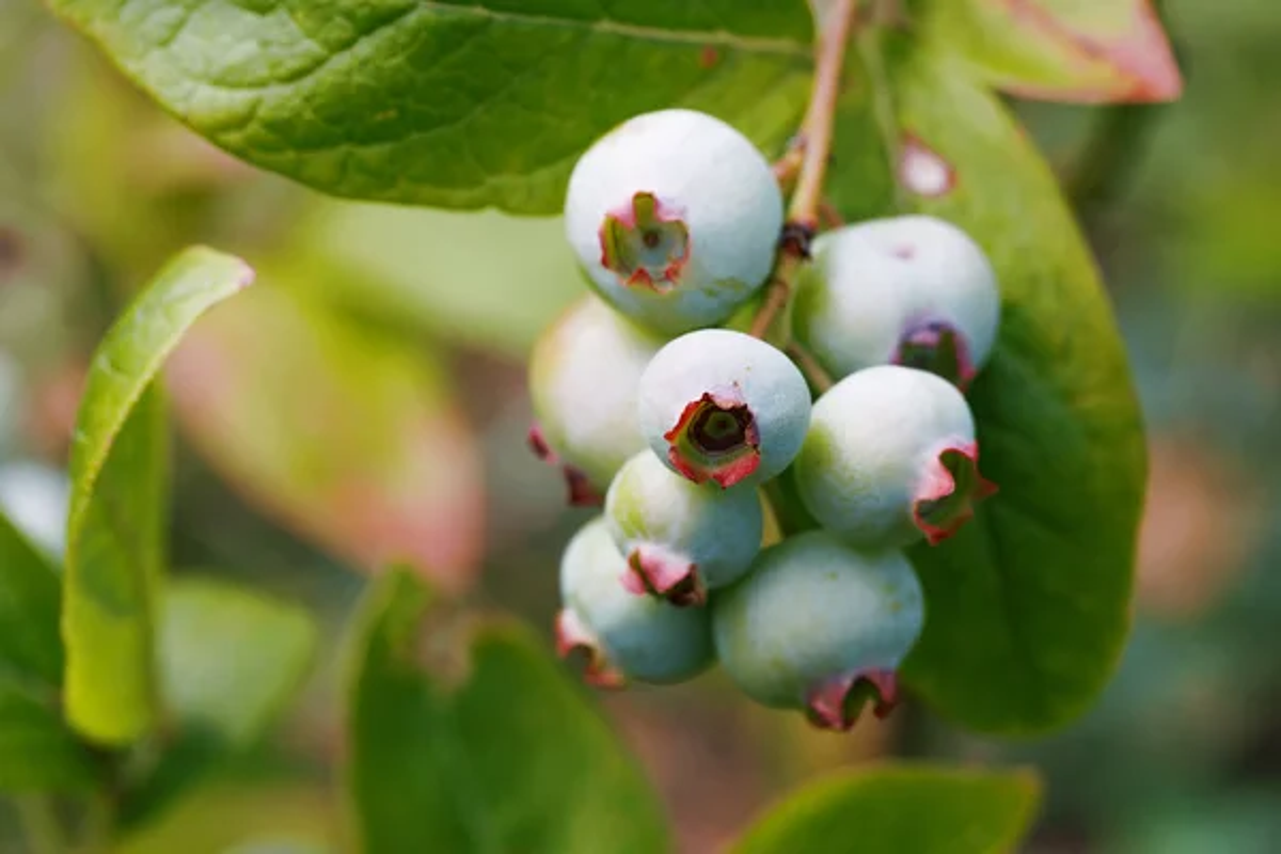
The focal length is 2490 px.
Of the blueberry cluster at 752,425 and the large green leaf at 1025,406, the one sitting further away is the large green leaf.
Of the unripe blueberry at 675,218 and the spot at 1032,554, the one sitting further away is the spot at 1032,554.
The spot at 818,267 lies at roughly 6 inches from the camera.
The spot at 592,378 lies at roughly 6 inches from the camera.
